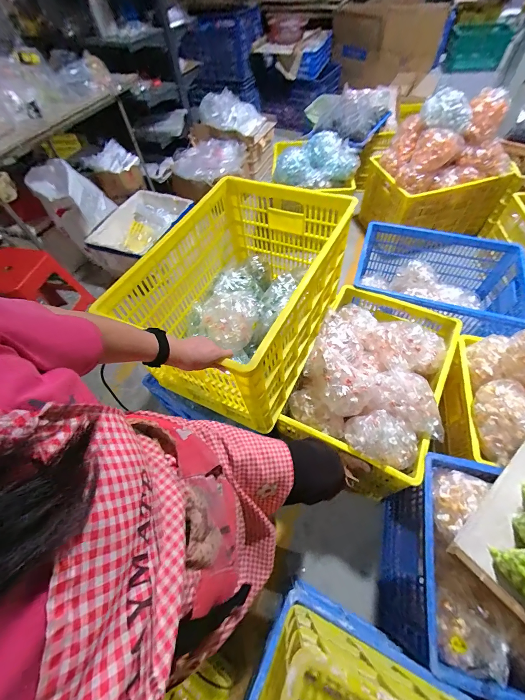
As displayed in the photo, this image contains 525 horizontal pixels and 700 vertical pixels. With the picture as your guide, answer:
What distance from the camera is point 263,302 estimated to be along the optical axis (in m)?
0.877

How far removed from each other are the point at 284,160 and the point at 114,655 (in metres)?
1.742

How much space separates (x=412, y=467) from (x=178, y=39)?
2568mm

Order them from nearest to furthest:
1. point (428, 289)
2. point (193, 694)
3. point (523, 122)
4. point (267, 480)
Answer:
point (267, 480), point (193, 694), point (428, 289), point (523, 122)

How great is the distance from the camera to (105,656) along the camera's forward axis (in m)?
0.160

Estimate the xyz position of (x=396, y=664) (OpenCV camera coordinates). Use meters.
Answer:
(0.276, 0.649, 0.604)

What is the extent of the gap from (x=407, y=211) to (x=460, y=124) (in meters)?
0.398

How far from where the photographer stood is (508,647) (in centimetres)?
60.1

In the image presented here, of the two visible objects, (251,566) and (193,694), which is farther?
(193,694)

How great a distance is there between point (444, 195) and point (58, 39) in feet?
6.231

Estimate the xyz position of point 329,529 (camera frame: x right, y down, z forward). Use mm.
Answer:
(245, 660, 1075)

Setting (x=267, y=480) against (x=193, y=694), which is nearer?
(x=267, y=480)

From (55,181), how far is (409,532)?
196.9 cm

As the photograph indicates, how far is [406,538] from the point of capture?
85.9cm

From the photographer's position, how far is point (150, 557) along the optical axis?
0.210 metres

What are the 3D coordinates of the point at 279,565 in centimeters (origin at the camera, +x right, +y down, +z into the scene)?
(5.8, 73.9, 100.4)

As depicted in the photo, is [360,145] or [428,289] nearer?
[428,289]

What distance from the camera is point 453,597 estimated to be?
0.670 metres

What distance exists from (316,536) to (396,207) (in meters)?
1.582

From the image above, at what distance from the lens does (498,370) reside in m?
0.884

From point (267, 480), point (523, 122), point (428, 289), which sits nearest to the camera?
point (267, 480)

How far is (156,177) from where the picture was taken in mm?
1912

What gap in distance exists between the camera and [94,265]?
5.443 ft
